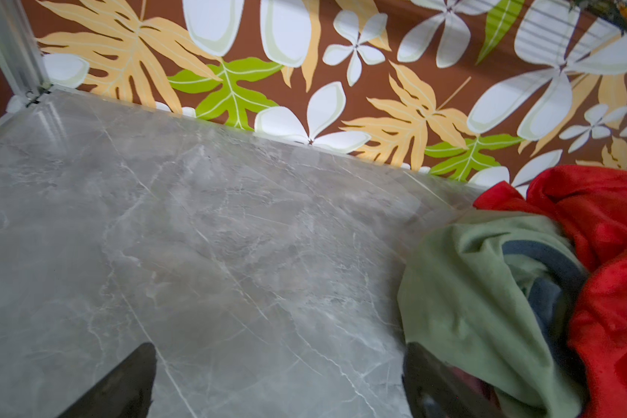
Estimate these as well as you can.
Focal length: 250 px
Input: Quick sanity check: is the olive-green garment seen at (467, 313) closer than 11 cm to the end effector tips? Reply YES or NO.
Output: NO
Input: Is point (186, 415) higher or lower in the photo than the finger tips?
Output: Lower
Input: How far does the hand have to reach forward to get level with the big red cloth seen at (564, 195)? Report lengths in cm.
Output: About 21.3 cm
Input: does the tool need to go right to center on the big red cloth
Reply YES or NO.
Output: YES
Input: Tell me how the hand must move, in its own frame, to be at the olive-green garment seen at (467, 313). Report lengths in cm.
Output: Right: 19.2 cm, down: 10.6 cm, forward: 12.0 cm
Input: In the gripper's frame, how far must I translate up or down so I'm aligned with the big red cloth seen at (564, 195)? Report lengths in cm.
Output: Down: 2.5 cm
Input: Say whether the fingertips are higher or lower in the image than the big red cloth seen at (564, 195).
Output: Lower
